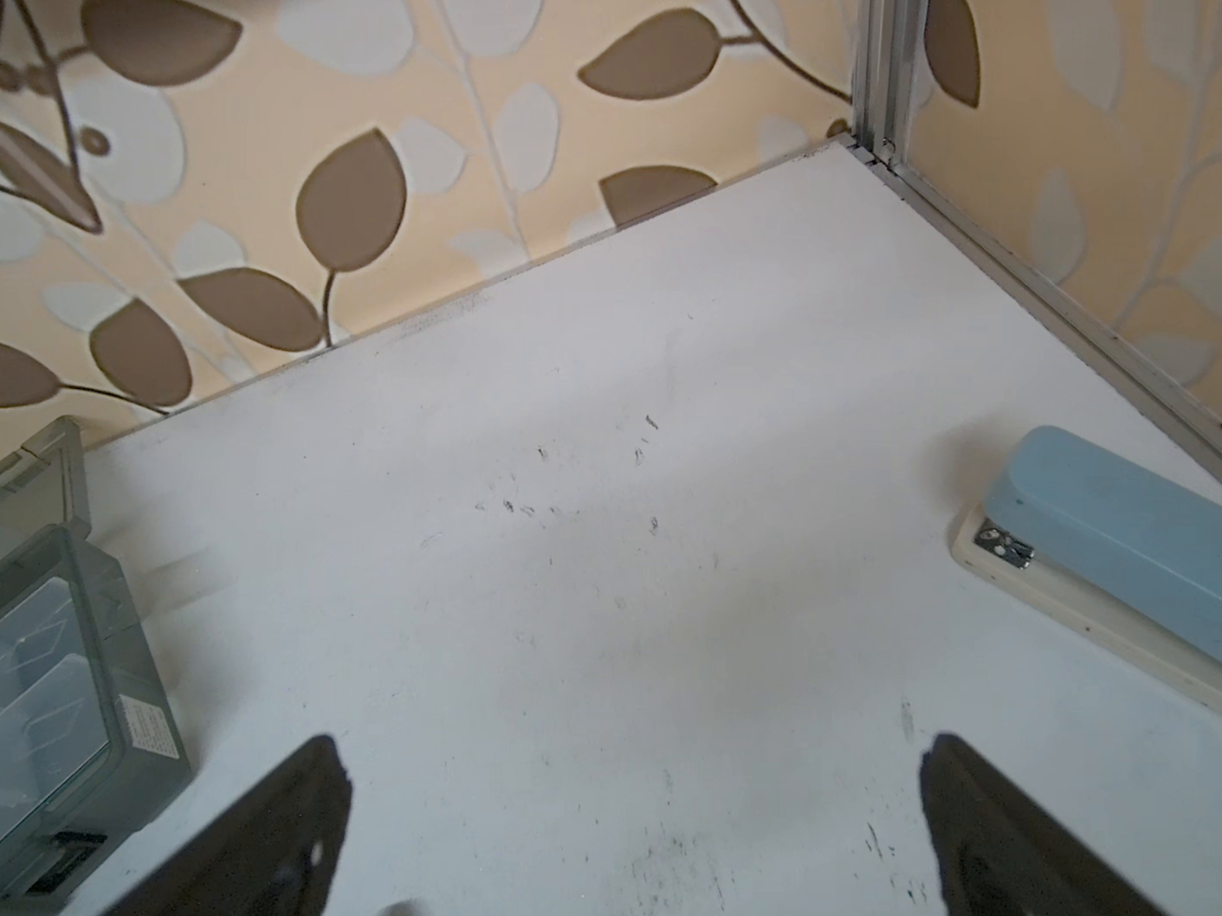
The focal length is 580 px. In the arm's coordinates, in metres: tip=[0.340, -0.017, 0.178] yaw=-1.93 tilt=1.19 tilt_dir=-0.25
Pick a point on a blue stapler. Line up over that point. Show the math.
Blue stapler: at (1186, 579)
Where the gripper would land: (747, 887)
Gap right in the picture ≈ 0.159 m
Gap up in the picture ≈ 0.071 m
Picture right, in the arm's axes = (cos(yaw), sin(yaw)) = (cos(-1.93), sin(-1.93)) = (-0.352, -0.936)
Picture up, in the arm's axes = (-sin(yaw), cos(yaw)) = (0.936, -0.352)
Move = gap right × picture right + gap up × picture up = 0.159 × (-0.352, -0.936) + 0.071 × (0.936, -0.352) = (0.010, -0.174) m
Target = tip + move = (0.340, -0.017) + (0.010, -0.174) = (0.350, -0.191) m
Length of the move = √(0.010² + (-0.174)²) = 0.174 m
Lined up before moving (within 0.02 m)? 0.174 ≥ 0.02, so no
